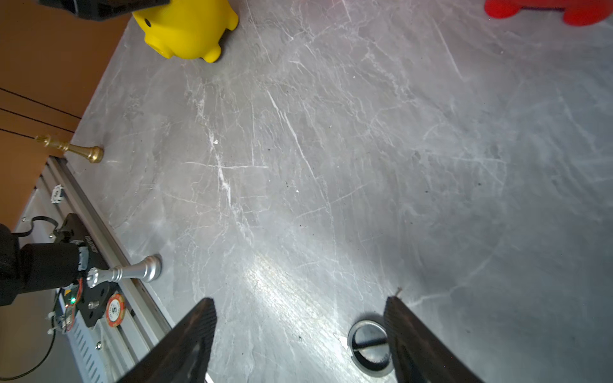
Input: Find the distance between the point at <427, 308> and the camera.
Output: About 15.9cm
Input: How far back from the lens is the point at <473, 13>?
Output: About 18.4cm
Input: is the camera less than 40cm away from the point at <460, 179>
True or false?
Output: True
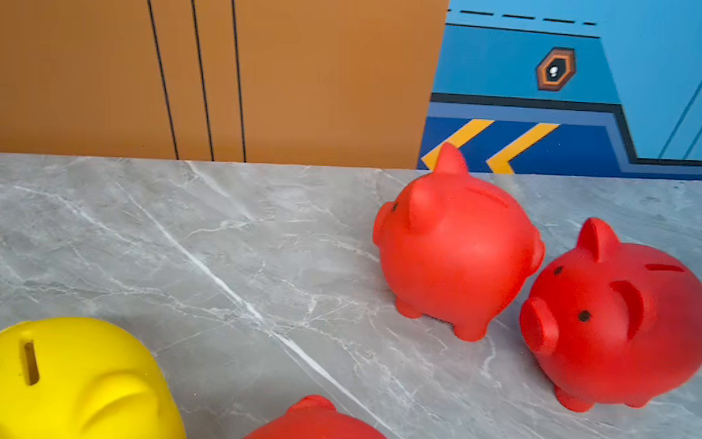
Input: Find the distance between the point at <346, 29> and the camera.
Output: About 46.3cm
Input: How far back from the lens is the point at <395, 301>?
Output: About 37.0cm
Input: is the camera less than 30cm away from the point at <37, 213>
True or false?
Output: False
